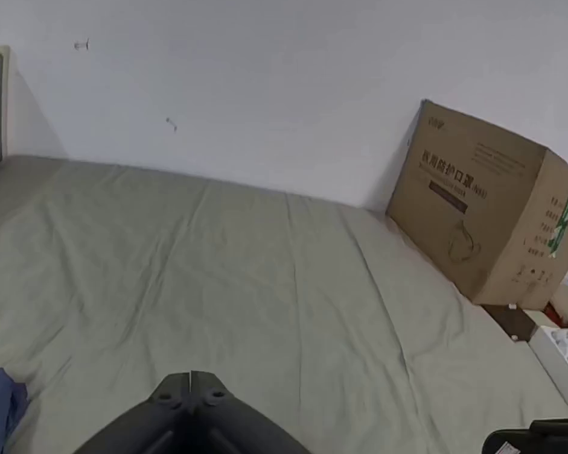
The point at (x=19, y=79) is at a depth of 81.9 cm.
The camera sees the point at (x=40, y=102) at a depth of 88.1 cm.
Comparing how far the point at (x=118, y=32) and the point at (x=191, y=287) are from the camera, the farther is the point at (x=118, y=32).
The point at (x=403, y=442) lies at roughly 44.4 cm from the camera.
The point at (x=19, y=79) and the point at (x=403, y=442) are 136.9 cm apart.
